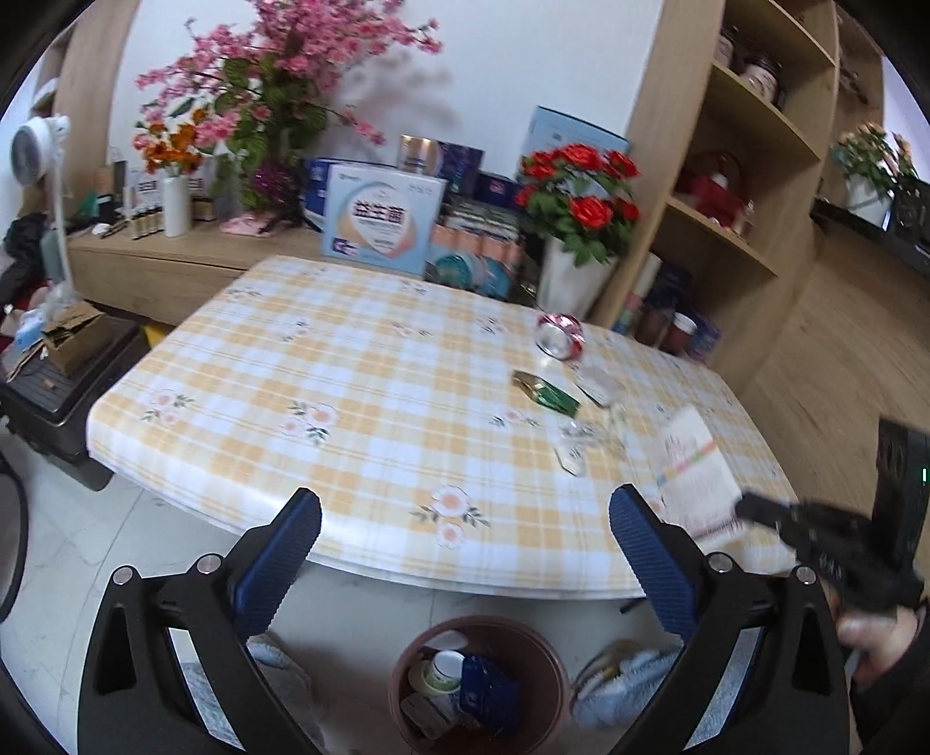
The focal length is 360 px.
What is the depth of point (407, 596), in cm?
67.8
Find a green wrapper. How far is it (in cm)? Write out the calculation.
Location: (546, 394)
Edges: (512, 374), (577, 413)
Size in the image = √((577 - 512)² + (413 - 374)²) = 76 px
Real size ≈ 11.2 cm
Depth = focal length · real size / size in the image = 360 · 11.2 / 76 = 53.1 cm
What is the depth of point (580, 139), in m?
0.75
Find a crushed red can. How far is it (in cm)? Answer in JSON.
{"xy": [561, 335], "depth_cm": 59.0}
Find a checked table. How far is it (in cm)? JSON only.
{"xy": [348, 378], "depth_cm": 44.5}
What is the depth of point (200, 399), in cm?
34.5
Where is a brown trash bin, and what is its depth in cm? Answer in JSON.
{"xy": [482, 622], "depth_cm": 44.6}
